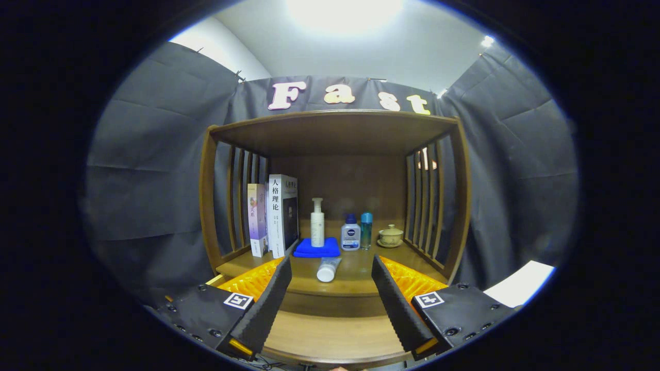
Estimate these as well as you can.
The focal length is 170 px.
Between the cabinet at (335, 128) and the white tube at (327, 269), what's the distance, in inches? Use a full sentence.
The distance separating the cabinet at (335, 128) and the white tube at (327, 269) is roughly 13.8 inches.

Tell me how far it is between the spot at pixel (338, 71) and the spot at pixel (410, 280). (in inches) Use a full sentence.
The spot at pixel (338, 71) and the spot at pixel (410, 280) are 79.7 inches apart.

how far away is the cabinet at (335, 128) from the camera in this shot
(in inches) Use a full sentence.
The camera is separated from the cabinet at (335, 128) by 14.2 inches.

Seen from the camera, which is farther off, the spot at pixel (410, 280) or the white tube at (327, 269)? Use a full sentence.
Looking at the spot at pixel (410, 280) and the white tube at (327, 269), the one further back is the white tube at (327, 269).

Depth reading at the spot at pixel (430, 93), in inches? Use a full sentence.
The spot at pixel (430, 93) is at a depth of 44.6 inches.

